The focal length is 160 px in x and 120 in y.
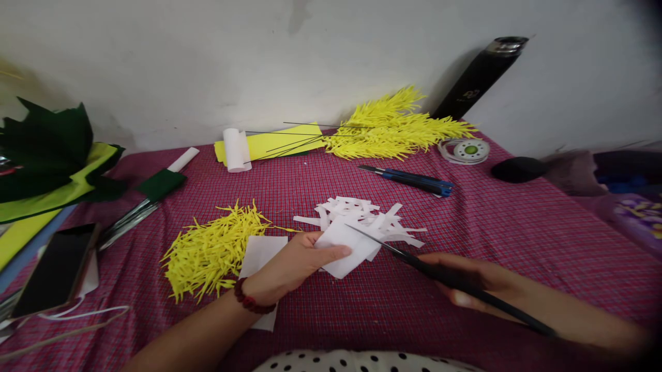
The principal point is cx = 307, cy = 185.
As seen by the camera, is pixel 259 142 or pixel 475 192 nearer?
pixel 475 192

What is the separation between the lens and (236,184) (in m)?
0.388

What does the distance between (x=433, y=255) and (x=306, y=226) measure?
18.7 centimetres

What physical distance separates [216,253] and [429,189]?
412 mm

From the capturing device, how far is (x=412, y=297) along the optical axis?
0.226 metres

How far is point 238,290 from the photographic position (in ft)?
0.624

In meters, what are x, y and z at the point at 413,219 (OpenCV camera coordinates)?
(0.188, 0.080, 0.291)

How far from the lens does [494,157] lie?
0.359 meters

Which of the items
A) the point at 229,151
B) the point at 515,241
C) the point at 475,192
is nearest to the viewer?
the point at 515,241

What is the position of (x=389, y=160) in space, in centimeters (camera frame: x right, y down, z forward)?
(19.0, -7.7, 38.0)

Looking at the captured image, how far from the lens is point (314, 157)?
411 millimetres

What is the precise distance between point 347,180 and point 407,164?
0.477ft

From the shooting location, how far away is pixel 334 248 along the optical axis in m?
0.206

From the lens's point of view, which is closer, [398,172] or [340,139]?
[398,172]

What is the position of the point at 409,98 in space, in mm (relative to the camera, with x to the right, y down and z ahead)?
(226, -255, 361)

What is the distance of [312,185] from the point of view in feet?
1.179

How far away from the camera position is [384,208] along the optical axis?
30.9cm

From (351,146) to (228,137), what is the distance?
0.311 metres

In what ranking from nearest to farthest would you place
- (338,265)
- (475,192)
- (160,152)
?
(338,265) < (475,192) < (160,152)

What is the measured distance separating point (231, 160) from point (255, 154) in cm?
6.0

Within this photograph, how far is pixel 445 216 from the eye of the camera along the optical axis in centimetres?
28.8

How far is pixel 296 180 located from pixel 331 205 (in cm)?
11.4

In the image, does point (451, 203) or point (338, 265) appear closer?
point (338, 265)
